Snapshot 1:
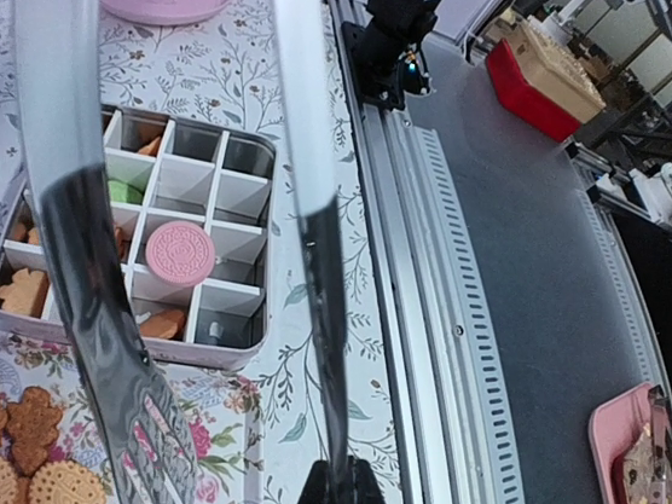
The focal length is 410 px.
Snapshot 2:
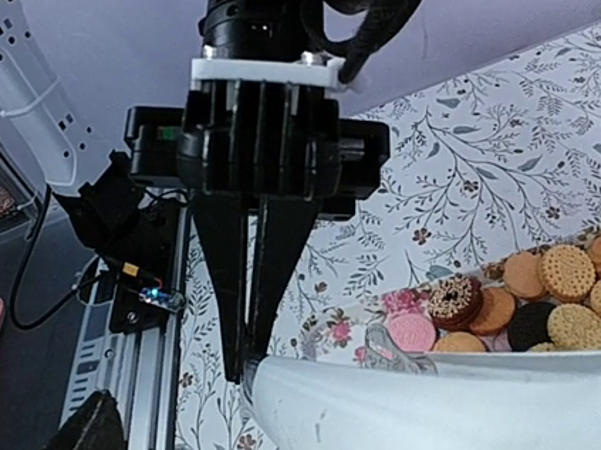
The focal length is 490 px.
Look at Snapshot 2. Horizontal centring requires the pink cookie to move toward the left.
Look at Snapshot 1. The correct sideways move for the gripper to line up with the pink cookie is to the left.
